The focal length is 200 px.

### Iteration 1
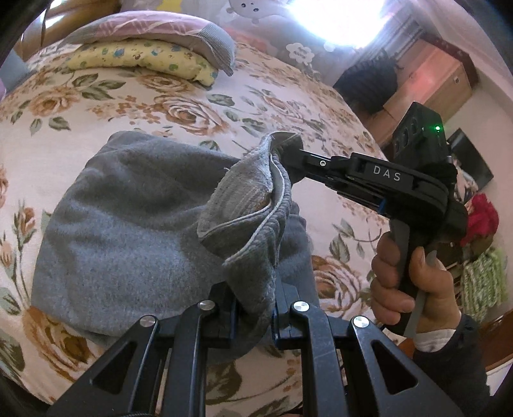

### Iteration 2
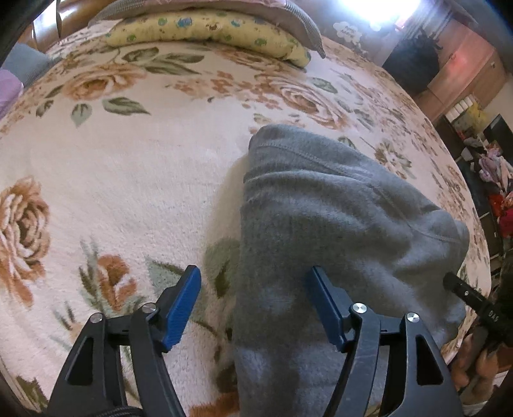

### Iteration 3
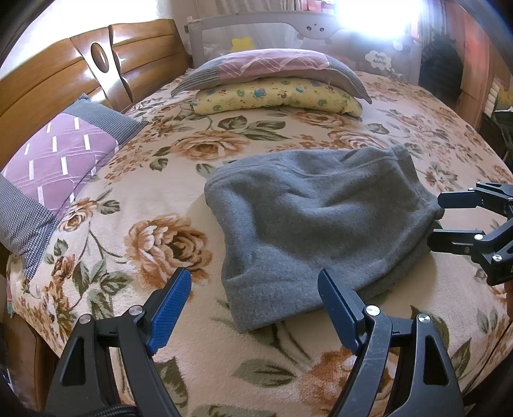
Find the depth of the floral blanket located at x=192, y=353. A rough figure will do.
About 0.16 metres.
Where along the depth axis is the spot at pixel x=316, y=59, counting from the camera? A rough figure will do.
About 0.40 metres.
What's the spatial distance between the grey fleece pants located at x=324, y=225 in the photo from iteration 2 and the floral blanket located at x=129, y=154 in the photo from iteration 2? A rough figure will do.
About 0.18 metres.
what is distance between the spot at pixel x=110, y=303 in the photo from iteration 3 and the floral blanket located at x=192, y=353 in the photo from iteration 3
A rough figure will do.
About 0.14 metres.
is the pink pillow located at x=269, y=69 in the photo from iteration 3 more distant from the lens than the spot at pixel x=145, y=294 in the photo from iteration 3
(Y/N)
Y.
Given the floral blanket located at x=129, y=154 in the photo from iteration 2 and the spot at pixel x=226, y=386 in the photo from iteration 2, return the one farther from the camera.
The floral blanket located at x=129, y=154 in the photo from iteration 2.
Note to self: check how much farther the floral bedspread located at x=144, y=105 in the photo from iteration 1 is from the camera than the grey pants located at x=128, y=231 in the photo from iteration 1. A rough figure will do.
About 0.16 metres.
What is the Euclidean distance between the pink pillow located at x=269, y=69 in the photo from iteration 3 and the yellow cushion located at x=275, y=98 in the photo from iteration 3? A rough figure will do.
About 0.09 metres.
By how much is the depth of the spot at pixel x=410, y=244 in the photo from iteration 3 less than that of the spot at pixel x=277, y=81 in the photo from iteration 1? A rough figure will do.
0.57 metres.
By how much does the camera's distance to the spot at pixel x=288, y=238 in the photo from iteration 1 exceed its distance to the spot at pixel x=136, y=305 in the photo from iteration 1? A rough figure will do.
About 0.06 metres.
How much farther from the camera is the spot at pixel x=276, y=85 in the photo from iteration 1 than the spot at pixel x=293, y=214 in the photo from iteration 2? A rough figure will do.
0.58 metres.
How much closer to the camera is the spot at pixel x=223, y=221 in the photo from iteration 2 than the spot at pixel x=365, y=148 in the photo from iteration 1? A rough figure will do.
0.63 metres.
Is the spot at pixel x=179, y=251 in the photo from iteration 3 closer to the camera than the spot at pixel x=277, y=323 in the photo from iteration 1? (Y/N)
N.
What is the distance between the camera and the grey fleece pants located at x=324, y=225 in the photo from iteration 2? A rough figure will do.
About 0.12 metres.
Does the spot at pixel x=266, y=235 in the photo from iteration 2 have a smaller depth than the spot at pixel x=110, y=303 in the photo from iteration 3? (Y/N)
Y.
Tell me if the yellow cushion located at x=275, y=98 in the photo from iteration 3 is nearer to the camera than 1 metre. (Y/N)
Y.
